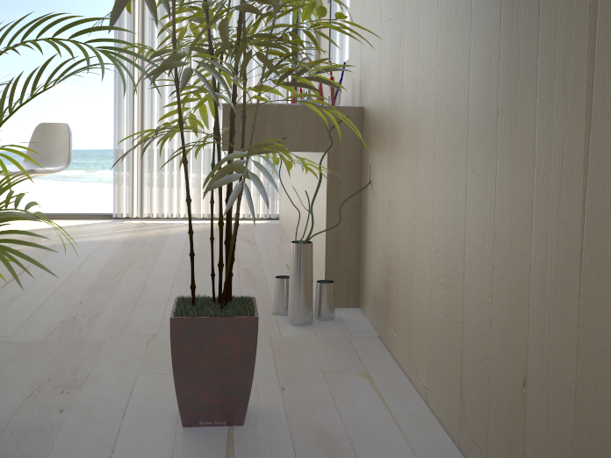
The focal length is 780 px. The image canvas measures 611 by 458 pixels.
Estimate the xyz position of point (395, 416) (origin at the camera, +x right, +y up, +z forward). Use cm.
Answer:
(22, -46, 194)

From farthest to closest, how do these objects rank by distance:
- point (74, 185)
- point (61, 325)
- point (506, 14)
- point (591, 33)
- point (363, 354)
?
point (74, 185)
point (61, 325)
point (363, 354)
point (506, 14)
point (591, 33)

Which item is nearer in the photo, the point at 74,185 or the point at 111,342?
the point at 111,342

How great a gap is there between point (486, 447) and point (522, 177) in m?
0.57

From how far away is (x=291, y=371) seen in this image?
7.43 feet

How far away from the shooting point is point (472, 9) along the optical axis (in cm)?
163

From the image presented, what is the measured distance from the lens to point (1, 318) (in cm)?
280

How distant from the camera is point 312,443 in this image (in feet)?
5.83

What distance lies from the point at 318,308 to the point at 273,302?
0.19m

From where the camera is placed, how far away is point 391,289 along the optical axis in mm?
2441

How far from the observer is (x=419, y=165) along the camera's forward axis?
2095mm

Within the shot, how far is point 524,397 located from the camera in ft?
4.54

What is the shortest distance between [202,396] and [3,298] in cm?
157

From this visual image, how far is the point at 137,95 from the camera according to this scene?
17.3 ft

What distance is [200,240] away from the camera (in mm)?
4599

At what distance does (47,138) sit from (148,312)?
2.58m

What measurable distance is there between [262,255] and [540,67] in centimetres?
295

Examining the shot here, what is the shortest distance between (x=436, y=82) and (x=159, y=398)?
1069mm

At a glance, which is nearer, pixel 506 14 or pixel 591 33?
pixel 591 33

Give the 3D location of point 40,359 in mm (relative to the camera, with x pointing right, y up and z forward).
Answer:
(-778, -381, 2341)

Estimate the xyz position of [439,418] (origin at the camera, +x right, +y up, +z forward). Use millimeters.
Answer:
(325, -458, 1924)

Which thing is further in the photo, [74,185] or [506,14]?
[74,185]

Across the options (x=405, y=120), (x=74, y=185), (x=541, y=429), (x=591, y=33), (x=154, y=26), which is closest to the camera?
(x=591, y=33)
